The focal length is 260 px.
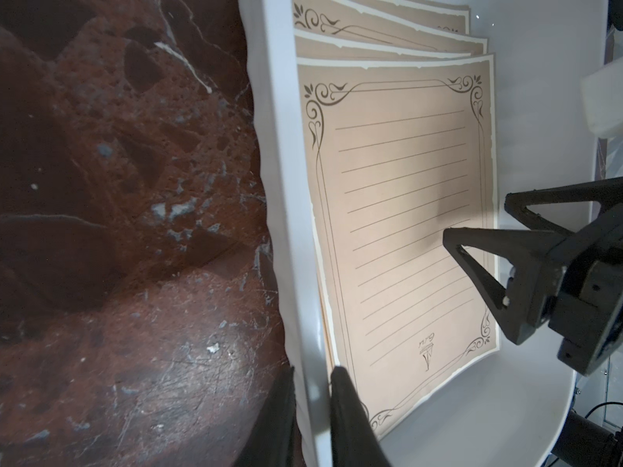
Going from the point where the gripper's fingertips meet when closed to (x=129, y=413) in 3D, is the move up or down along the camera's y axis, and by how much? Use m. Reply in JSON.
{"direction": "down", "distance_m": 0.030}

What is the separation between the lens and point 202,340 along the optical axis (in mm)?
138

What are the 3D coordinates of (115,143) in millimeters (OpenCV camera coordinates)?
(-83, -36, 111)

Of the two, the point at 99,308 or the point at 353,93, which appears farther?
the point at 353,93

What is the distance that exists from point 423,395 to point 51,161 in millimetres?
274

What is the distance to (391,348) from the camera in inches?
7.66

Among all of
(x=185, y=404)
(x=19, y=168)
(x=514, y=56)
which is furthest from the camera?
(x=514, y=56)

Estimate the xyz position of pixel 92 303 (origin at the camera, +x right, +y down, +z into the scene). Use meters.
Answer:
(-0.095, 0.028, 0.114)

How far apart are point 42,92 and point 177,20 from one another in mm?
60

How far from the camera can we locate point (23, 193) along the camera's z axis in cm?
10.0

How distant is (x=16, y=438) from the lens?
4.19 inches

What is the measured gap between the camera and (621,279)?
112 mm

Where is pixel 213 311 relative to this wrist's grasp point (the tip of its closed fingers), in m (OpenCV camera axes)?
(-0.052, -0.012, 0.044)

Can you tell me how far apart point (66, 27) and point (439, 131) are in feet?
0.690

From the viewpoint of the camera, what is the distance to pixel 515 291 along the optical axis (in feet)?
0.489

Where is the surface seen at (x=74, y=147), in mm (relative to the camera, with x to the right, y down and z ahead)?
(-95, -32, 105)

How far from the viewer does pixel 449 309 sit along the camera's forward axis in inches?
8.78

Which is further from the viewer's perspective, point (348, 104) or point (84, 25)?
point (348, 104)

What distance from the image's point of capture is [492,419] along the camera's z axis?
0.717 ft

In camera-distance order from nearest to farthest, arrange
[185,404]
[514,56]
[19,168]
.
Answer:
[19,168]
[185,404]
[514,56]

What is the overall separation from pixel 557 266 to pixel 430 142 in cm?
10.5

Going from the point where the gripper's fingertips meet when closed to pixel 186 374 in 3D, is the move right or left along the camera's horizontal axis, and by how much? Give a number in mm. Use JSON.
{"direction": "left", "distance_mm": 65}

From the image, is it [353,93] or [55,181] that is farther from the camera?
[353,93]

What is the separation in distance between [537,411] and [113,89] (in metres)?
0.351

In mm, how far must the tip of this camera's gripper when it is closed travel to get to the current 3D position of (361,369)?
102

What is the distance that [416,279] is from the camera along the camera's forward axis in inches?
7.86

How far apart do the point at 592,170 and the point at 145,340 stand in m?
0.296
